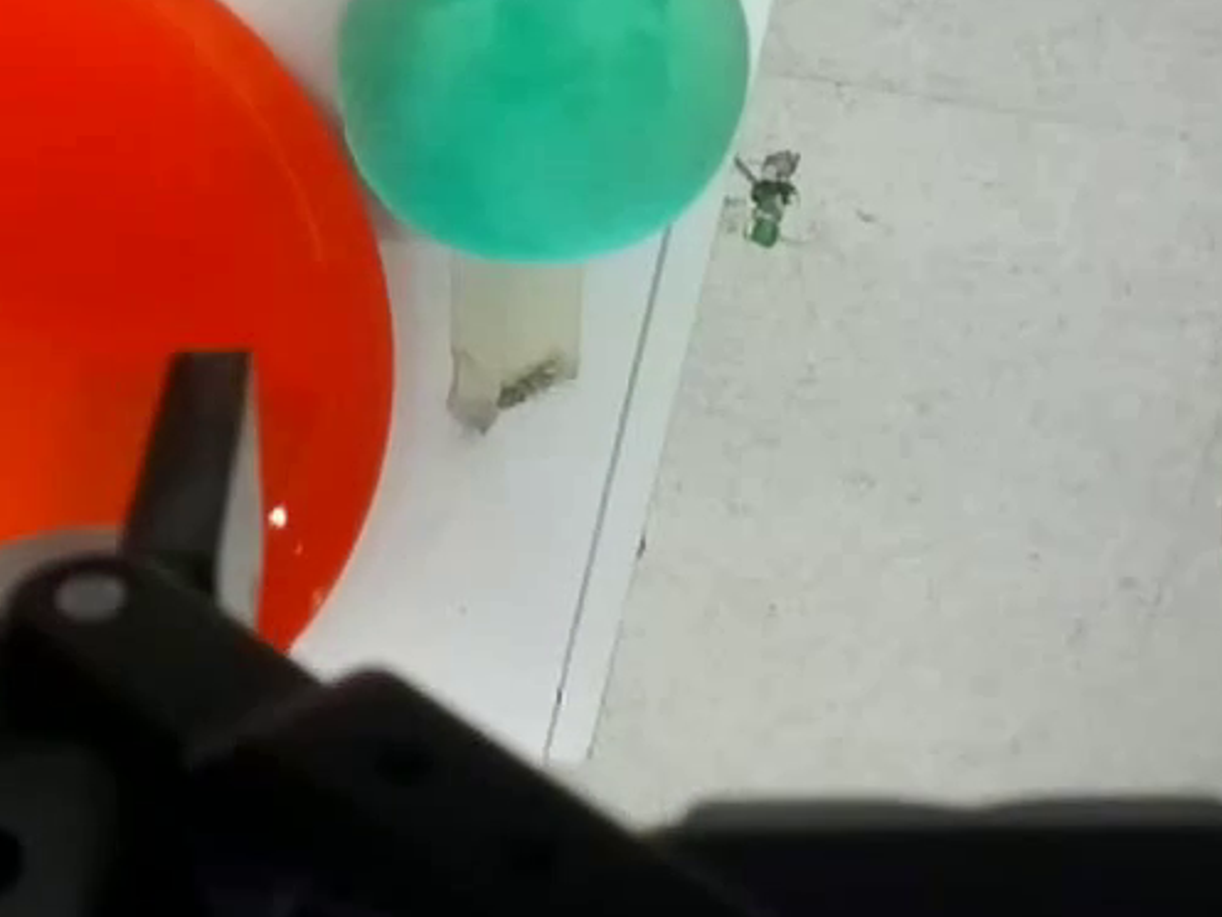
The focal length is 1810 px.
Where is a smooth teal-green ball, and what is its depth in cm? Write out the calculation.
Location: (545, 25)
Edge pixels: (341, 66), (747, 66)
Span in pixels = 747 - 341 = 406 px
True span ≈ 6.5 cm
Depth = focal length × true span / span in pixels = 1810 × 6.5 / 406 = 29.0 cm
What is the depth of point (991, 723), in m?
1.393
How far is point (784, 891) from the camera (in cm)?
8.5
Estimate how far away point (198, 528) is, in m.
0.126
